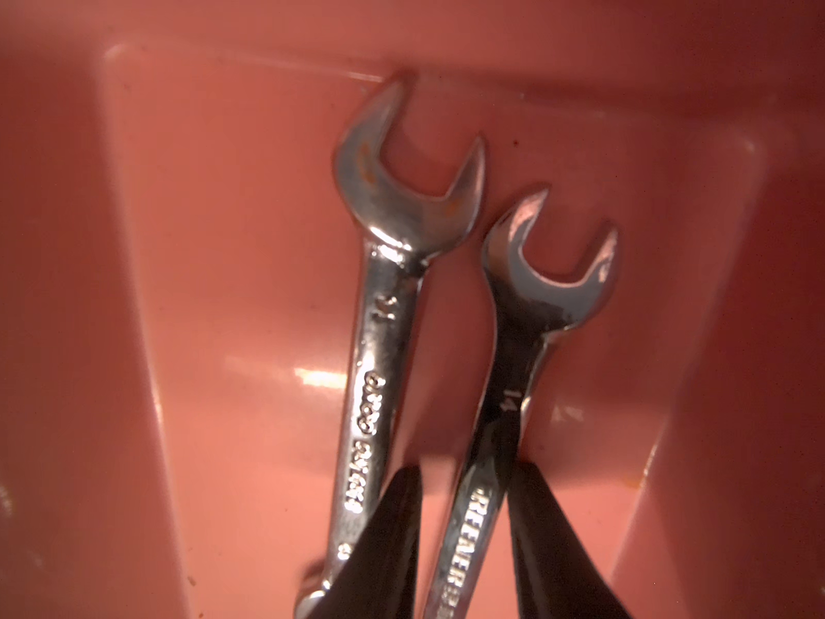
- What is the up/down distance the TCP must travel in the tool frame to align with the wrench near (500,413)? A rough figure will do. Write numbers in words.
- Three centimetres up
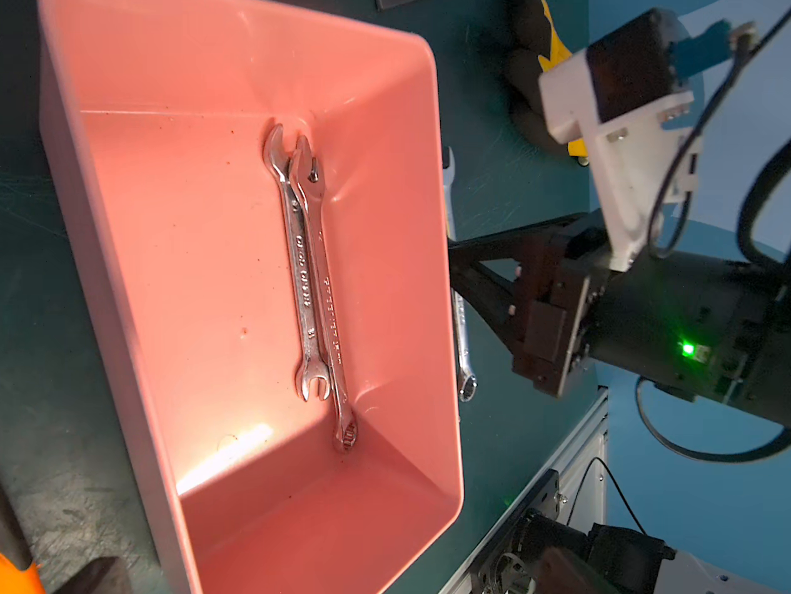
- What is the up/down distance the TCP must travel in the tool frame to align with the salmon-pink storage box near (197,241)? A rough figure will do. Write numbers in words.
- Two centimetres up
